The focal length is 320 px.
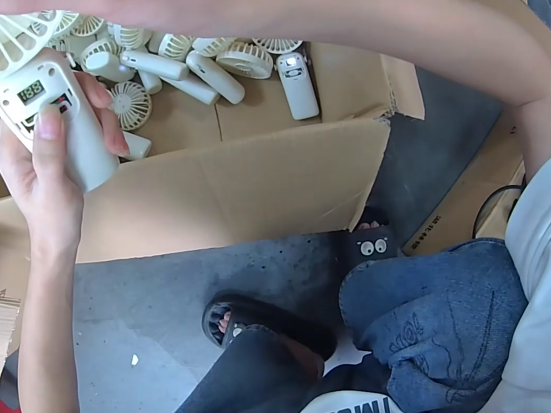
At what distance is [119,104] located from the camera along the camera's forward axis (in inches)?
19.14

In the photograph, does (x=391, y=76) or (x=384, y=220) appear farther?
(x=384, y=220)

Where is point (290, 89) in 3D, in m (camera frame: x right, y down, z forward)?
(0.030, -0.186, 0.493)

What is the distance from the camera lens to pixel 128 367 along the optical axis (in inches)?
24.64

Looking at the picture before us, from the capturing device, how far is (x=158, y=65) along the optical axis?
1.407 feet

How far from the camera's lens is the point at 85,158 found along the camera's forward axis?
0.171 meters

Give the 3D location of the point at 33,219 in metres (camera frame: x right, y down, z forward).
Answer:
(-0.149, 0.007, 0.160)

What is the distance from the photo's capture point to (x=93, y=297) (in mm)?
602

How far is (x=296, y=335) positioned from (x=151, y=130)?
0.475 meters

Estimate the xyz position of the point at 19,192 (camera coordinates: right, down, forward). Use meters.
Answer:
(-0.150, -0.011, 0.147)

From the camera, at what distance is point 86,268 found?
582 mm

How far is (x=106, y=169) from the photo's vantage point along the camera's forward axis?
0.631ft

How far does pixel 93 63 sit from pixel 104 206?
0.270 meters

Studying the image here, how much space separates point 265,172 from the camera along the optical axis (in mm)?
285

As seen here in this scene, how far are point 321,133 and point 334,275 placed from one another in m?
0.399

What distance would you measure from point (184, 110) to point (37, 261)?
1.326 ft

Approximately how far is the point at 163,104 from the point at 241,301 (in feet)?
1.306

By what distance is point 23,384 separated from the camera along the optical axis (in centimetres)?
19.2

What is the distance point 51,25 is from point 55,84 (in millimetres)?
35
